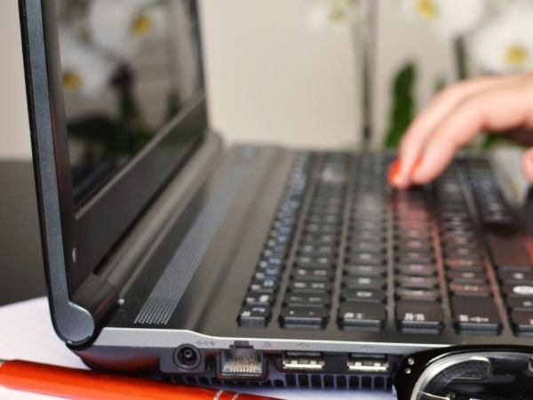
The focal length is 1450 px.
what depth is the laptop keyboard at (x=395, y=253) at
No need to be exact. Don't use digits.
fifty-eight centimetres

